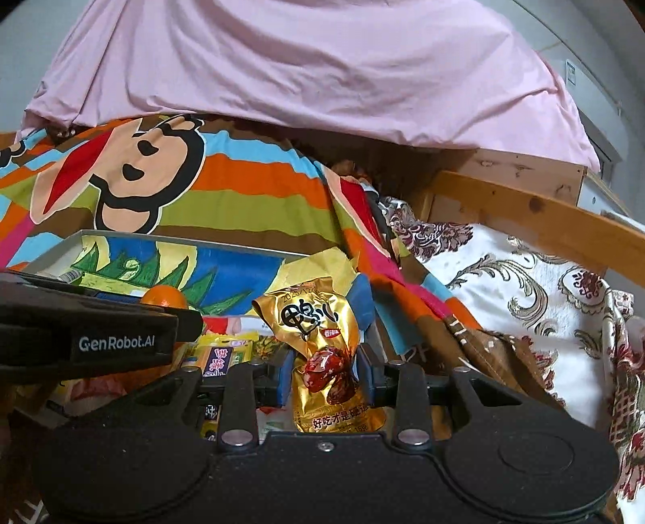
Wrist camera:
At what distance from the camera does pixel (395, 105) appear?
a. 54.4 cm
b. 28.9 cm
a
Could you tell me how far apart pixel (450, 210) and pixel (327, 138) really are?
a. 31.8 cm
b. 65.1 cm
a
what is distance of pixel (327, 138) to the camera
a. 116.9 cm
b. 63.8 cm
b
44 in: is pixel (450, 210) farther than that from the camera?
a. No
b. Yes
a
